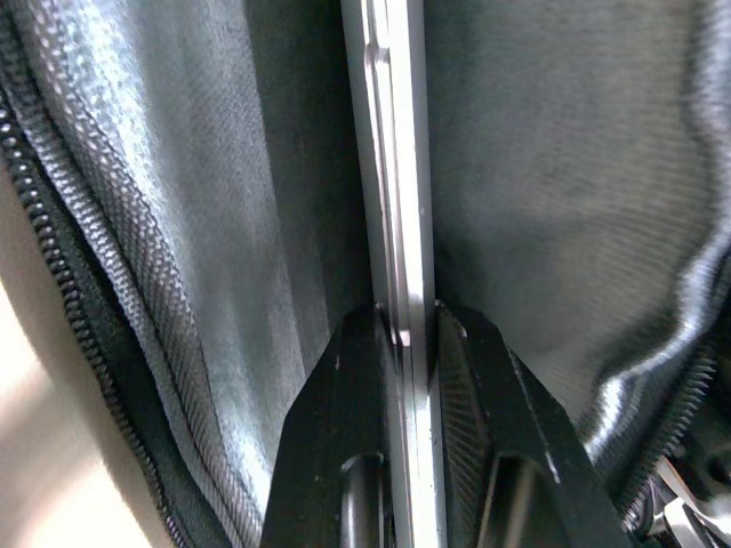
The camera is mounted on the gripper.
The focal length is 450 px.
Order the slim silver-grey metal laptop at [400, 171] and the spot at pixel [247, 327] by distance to the camera: which is closest? Tell me briefly. The slim silver-grey metal laptop at [400, 171], it seems.
So how far is the spot at pixel [247, 327] from the slim silver-grey metal laptop at [400, 171]? Tell me briefly. Roughly 48mm.
How much more remote from the camera is the spot at pixel [273, 64] than the spot at pixel [538, 424]? Tell me briefly. Close to 21mm.
I'm wondering how far the spot at pixel [489, 175] is from the spot at pixel [291, 177]. Tell me briefly. 39mm
Which is the more distant of the spot at pixel [363, 107] and the spot at pixel [291, 177]? Tell me briefly. That's the spot at pixel [291, 177].
How far does the camera sit from the spot at pixel [489, 175]? Tell me briefly. Looks like 81mm.
What's the camera depth reading for the spot at pixel [237, 228]? Tell me briefly. Estimated at 88mm.
If you stretched a string from the spot at pixel [538, 424] straight to the spot at pixel [363, 107], how long would it be? Tell me briefly. Close to 53mm.
